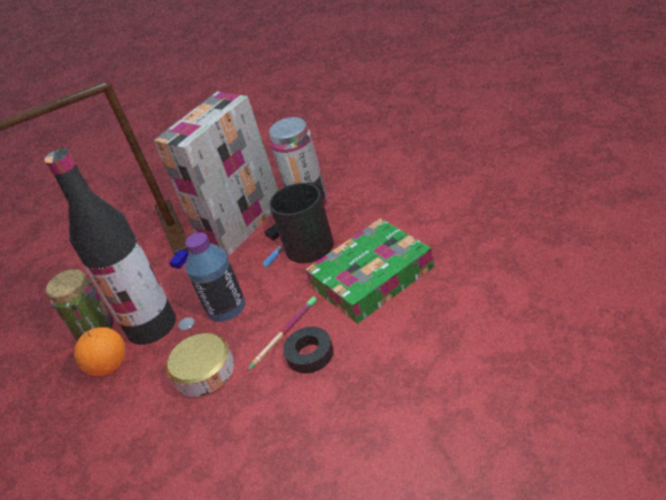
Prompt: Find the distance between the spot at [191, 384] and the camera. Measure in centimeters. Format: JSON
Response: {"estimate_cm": 87.6}

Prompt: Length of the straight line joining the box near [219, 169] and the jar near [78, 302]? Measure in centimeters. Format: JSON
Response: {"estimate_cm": 27.8}

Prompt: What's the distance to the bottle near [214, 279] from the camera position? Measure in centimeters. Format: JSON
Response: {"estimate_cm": 94.5}

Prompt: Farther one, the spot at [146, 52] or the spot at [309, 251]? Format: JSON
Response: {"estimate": "spot at [146, 52]"}

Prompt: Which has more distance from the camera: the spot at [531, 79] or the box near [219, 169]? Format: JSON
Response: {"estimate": "spot at [531, 79]"}

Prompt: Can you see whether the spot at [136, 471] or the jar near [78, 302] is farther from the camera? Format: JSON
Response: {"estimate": "jar near [78, 302]"}

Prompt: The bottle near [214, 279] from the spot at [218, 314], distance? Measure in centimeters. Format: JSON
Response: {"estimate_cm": 6.5}

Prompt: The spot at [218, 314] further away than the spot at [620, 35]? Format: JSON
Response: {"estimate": false}

